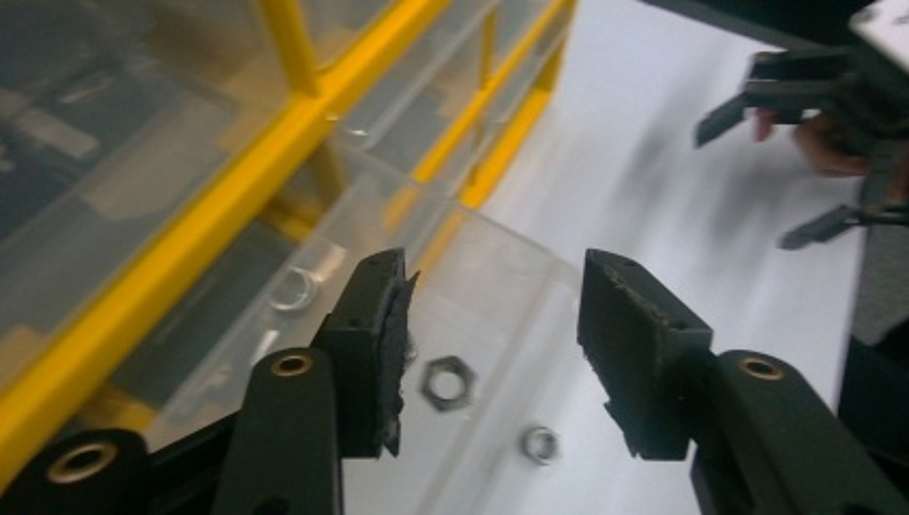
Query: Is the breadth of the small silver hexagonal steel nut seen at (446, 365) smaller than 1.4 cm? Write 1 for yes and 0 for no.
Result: 0
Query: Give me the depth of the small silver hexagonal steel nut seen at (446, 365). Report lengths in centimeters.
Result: It's about 31.9 cm away.
